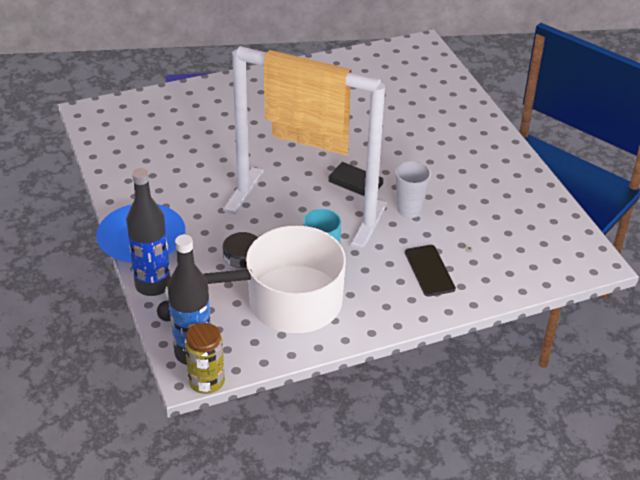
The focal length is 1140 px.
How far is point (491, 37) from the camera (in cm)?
475.5
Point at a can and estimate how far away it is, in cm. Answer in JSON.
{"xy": [238, 248], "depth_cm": 242.7}
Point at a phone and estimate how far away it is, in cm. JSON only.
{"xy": [430, 270], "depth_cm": 242.6}
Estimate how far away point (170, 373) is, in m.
2.214
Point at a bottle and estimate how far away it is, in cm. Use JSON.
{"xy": [186, 296], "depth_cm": 210.1}
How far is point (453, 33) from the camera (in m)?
4.750
